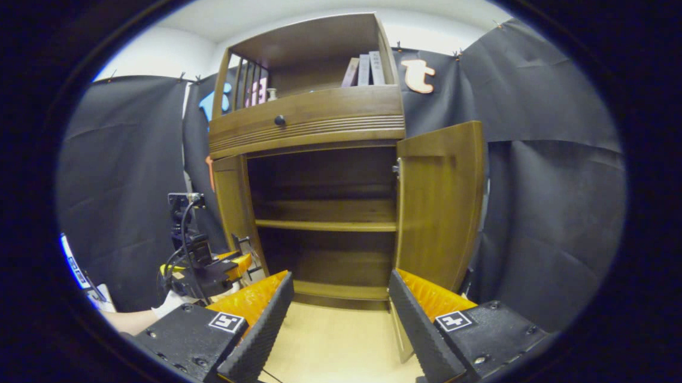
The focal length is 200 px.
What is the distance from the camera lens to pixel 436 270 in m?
0.198

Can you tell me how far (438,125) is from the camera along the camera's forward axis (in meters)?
0.814

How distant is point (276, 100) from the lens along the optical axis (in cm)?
39.1

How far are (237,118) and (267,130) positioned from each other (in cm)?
11.3

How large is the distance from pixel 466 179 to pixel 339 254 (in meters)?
0.735

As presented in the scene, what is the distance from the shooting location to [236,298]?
0.089 m

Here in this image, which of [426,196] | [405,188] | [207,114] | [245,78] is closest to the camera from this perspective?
[426,196]

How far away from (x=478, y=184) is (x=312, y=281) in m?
0.638

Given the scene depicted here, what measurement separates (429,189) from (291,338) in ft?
1.920

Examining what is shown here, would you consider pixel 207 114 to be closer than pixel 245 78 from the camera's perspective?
No

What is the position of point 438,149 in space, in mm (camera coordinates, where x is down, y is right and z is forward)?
(-56, 111, 195)

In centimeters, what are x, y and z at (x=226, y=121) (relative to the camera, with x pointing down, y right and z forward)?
(-21.7, -30.6, 41.8)

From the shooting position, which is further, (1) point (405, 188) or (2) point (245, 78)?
(2) point (245, 78)

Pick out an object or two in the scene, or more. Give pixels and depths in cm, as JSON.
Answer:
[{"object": "brown wooden shoe cabinet", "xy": [314, 115], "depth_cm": 38.4}, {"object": "pale wooden floor", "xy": [338, 345], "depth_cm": 37.0}, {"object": "dark knob", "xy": [278, 120], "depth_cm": 38.9}]

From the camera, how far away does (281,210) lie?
0.619 m

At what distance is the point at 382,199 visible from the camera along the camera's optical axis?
27.28 inches

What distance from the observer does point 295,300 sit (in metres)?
0.581

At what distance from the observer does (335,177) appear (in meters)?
0.775
